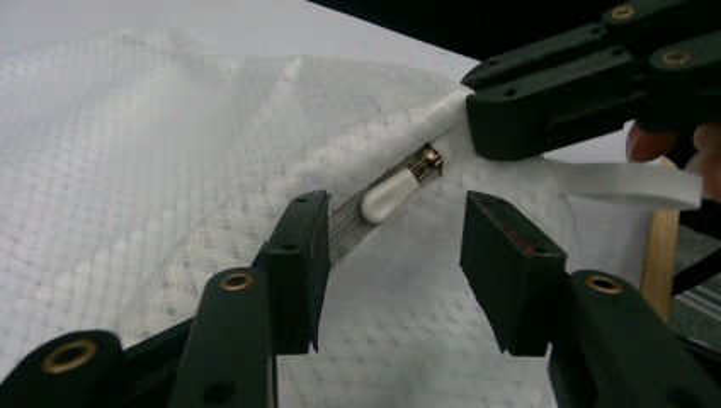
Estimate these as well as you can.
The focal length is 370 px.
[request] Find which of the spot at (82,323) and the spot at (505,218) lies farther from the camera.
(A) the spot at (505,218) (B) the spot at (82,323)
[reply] B
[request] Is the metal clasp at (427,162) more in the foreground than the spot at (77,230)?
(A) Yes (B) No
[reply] A
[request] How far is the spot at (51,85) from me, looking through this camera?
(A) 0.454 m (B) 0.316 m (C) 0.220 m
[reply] C
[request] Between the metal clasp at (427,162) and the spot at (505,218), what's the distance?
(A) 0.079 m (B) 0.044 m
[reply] B
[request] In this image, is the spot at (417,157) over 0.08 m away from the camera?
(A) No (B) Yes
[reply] B
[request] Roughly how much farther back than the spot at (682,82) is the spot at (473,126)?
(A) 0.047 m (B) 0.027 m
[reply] B
